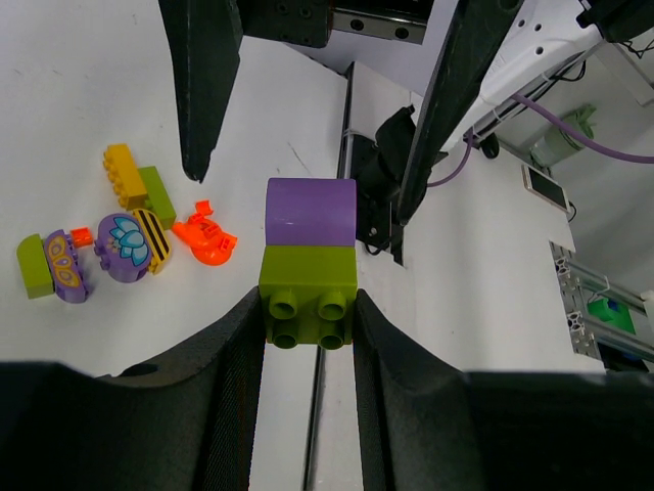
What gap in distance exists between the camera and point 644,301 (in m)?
0.91

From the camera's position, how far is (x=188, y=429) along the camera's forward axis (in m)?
0.06

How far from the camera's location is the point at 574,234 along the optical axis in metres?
1.36

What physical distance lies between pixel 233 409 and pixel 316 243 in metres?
0.06

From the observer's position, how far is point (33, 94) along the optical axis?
42.9 cm

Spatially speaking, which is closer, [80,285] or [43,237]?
[80,285]

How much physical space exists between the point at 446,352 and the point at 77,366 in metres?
0.46

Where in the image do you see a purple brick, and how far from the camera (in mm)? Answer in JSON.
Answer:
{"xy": [311, 214], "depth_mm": 138}

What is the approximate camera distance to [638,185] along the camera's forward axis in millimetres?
1158

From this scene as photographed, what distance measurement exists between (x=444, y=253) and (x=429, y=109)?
0.56 meters

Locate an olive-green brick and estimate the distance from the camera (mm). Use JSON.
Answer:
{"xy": [309, 298], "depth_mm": 128}

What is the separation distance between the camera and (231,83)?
0.17 m

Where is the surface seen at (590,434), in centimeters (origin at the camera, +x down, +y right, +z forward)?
(1.4, 2.1, 3.1)

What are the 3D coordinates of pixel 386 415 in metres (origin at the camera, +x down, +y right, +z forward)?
(0.027, 0.010, 0.065)

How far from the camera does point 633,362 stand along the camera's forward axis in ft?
2.89

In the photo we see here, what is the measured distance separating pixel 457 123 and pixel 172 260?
364 millimetres

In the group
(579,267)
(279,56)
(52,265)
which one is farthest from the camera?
(579,267)

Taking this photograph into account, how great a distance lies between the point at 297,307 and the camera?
130 mm

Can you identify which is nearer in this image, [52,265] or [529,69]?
[52,265]
